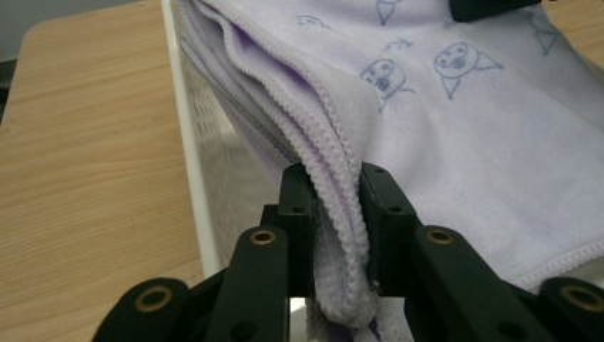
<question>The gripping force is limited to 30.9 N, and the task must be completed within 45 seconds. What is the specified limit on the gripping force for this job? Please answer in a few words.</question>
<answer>30.9 N</answer>
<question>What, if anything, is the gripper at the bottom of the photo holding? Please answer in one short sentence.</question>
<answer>The gripper is holding the folded edge of a pale lavender cloth.</answer>
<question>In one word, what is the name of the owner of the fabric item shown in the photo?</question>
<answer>Indeterminable</answer>
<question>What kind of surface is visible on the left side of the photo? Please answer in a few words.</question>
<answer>A light wood-grain surface</answer>
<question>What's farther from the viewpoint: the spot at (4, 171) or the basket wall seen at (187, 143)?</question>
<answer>the spot at (4, 171)</answer>
